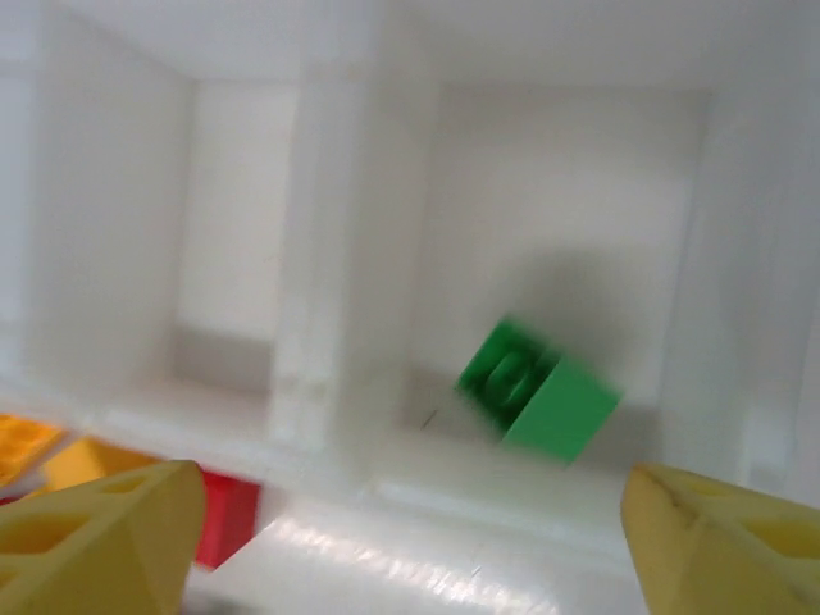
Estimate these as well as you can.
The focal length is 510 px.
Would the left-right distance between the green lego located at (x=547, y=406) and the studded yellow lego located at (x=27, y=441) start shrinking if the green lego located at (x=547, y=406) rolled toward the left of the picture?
Yes

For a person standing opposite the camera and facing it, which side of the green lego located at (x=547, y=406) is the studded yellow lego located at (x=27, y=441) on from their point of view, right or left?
Right

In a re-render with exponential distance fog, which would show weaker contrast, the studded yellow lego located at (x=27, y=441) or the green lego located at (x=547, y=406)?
The studded yellow lego

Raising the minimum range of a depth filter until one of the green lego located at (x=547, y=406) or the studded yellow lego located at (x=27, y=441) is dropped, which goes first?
The green lego

